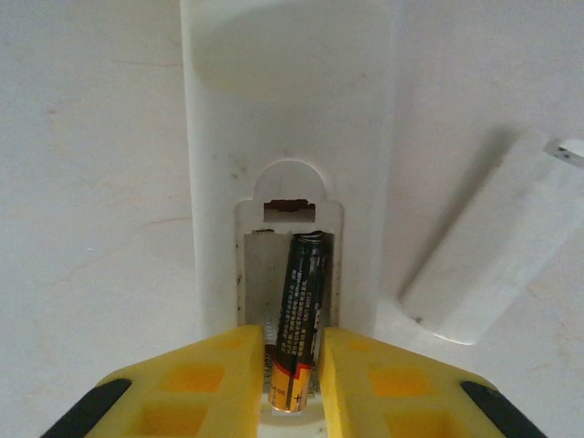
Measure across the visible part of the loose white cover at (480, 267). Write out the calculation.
Real size ~ 5.6 cm
Opposite edges: (432, 331), (562, 161)
Size in the image = sqrt((562 - 432)**2 + (331 - 161)**2) = 214 px
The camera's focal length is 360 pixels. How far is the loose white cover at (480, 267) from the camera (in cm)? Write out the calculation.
Distance = focal length * real size / size in the image = 360 * 5.6 / 214 = 9.4 cm
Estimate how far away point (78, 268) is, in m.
0.12
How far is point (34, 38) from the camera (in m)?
0.10
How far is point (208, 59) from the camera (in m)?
0.07
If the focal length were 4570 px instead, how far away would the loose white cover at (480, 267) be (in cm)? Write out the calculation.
Distance = focal length * real size / size in the image = 4570 * 5.6 / 214 = 119.6 cm
